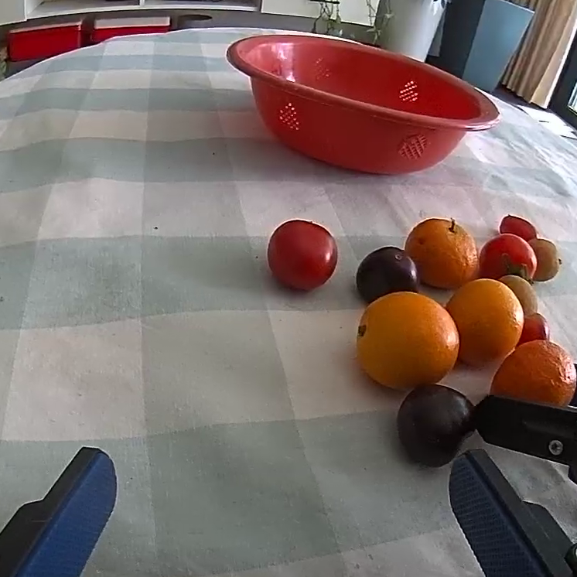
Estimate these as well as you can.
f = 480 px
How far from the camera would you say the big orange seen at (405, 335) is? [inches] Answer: 6.6 in
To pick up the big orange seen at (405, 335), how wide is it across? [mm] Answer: 39 mm
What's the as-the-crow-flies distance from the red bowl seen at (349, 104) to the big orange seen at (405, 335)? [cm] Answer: 13.6 cm
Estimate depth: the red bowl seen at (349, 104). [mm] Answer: 232 mm
